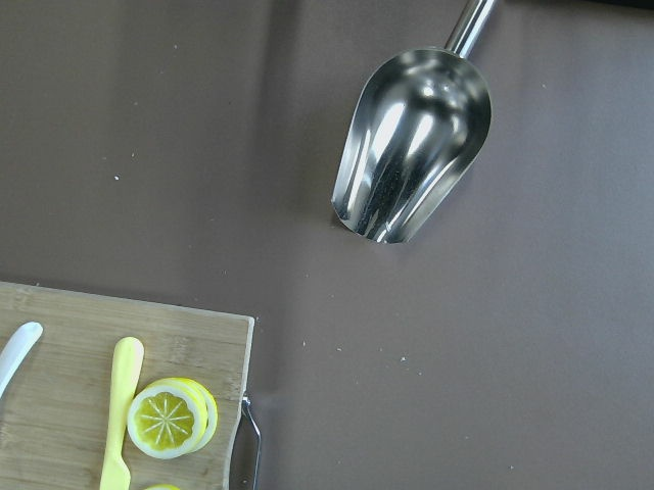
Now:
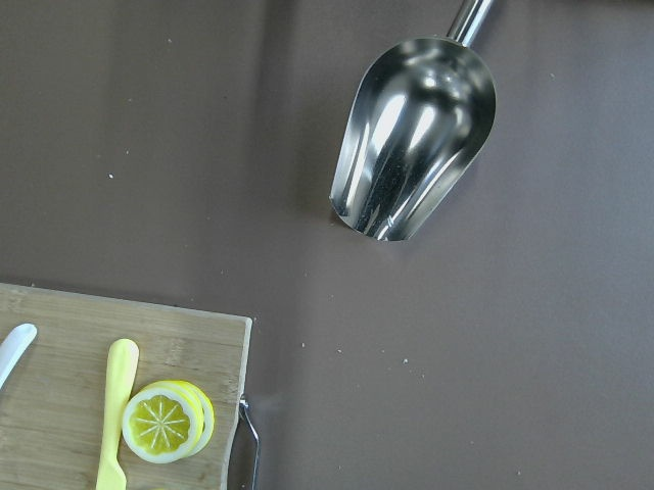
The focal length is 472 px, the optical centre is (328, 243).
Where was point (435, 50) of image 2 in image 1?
[433, 61]
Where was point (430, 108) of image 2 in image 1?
[428, 116]
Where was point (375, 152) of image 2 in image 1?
[375, 158]
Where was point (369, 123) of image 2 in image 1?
[370, 129]
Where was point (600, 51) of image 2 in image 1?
[589, 64]
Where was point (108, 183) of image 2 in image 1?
[114, 184]
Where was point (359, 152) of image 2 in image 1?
[360, 158]
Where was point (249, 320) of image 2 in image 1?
[252, 319]
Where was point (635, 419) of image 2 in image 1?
[621, 414]
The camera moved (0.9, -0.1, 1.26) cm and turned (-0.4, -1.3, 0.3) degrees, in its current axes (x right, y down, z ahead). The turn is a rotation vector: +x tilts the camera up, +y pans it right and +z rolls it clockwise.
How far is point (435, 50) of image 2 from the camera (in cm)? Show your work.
In image 1: (433, 61)
Lens distortion: small
Without the rotation = (433, 61) rotated by (0.4, 1.3, -0.3) degrees = (444, 56)
Disparity in x = 444 - 435 = 9 px, too small to triangulate
Estimated depth: about 32.1 cm
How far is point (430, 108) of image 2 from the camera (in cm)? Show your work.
In image 1: (428, 116)
Lens distortion: small
Without the rotation = (428, 116) rotated by (0.4, 1.3, -0.3) degrees = (439, 111)
Disparity in x = 439 - 430 = 9 px, too small to triangulate
Estimated depth: about 33.9 cm
